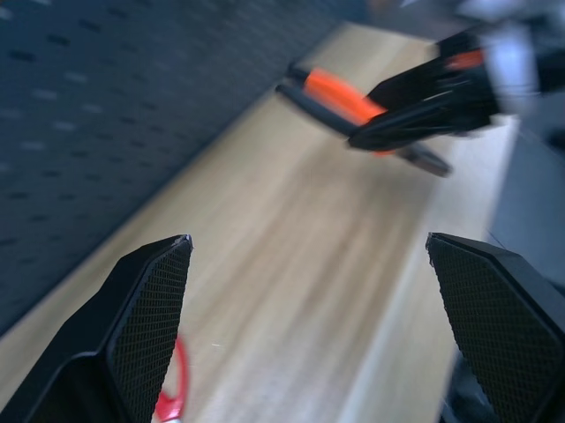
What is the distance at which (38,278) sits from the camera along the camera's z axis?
0.264 meters

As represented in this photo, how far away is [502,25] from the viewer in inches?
8.21

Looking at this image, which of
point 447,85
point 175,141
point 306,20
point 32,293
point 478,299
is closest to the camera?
point 478,299

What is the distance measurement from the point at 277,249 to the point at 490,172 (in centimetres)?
22.9

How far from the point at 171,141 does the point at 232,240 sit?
120 mm

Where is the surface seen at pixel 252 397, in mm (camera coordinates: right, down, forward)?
(-19, 118, 223)

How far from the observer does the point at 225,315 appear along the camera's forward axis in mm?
256

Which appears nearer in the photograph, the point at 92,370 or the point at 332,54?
the point at 92,370

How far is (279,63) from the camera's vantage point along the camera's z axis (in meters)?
0.462

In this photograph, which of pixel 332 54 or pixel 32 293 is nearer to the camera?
pixel 32 293

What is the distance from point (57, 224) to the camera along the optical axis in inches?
10.20

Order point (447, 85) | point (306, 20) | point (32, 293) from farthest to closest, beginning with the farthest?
point (306, 20) → point (32, 293) → point (447, 85)

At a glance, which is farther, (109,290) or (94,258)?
(94,258)

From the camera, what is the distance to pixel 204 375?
231 millimetres

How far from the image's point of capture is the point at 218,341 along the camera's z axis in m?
0.244

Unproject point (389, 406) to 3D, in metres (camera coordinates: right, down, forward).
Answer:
(0.068, 0.122, 0.217)

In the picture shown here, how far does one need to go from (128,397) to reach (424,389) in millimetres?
216

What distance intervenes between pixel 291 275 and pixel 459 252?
195 mm

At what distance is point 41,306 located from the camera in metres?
0.262

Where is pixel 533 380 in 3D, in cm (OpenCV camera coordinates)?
(4.5, 3.0, 6.2)

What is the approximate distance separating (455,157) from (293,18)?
274 millimetres

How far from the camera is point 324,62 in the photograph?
0.491m

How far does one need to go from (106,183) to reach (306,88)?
0.180 meters
